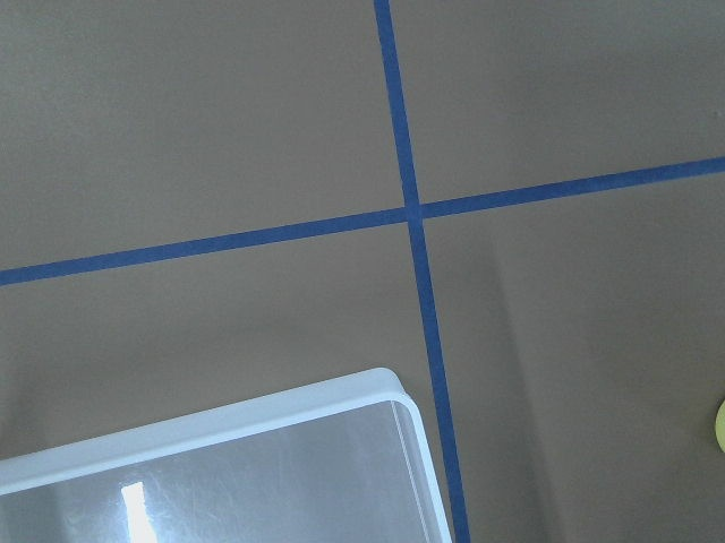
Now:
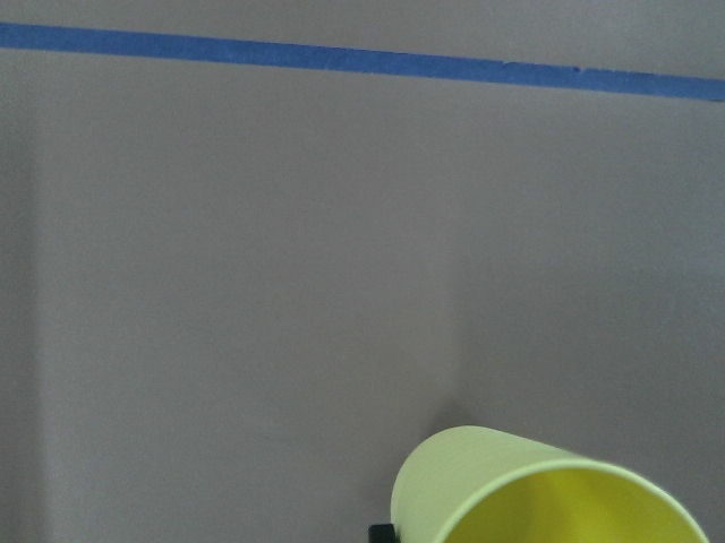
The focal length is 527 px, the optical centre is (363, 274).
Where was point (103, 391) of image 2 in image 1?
[562, 393]
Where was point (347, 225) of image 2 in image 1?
[684, 273]
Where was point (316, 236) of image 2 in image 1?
[667, 284]
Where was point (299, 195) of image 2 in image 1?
[652, 261]
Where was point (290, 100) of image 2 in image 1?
[637, 205]
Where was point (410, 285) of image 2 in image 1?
out of view
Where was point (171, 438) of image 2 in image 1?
[604, 412]
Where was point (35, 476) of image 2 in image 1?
[535, 444]
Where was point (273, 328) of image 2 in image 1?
[651, 342]
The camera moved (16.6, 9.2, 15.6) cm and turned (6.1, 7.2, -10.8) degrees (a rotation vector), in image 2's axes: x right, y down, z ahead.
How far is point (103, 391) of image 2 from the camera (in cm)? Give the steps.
In image 1: (562, 393)
Lens distortion: small
With the camera's turn undone = (562, 393) rotated by (-6.1, -7.2, 10.8) degrees = (464, 477)
Shift in x = 464 - 103 = 361 px
Pixels from centre = 464 - 363 = 101 px
Depth = (focal length * move right - pixels from centre * move ahead) / shift = (527 * 16.6 - 101 * 15.6) / 361 = (8748.2 - 1575.6) / 361 = 7172.6 / 361 = 19.9 cm
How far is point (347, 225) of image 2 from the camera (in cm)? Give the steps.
In image 1: (684, 273)
Lens distortion: small
With the camera's turn undone = (684, 273) rotated by (-6.1, -7.2, 10.8) degrees = (592, 378)
Shift in x = 592 - 347 = 245 px
Pixels from centre = 592 - 363 = 229 px
Depth = (focal length * move right - pixels from centre * move ahead) / shift = (527 * 16.6 - 229 * 15.6) / 245 = (8748.2 - 3572.4) / 245 = 5175.8 / 245 = 21.1 cm
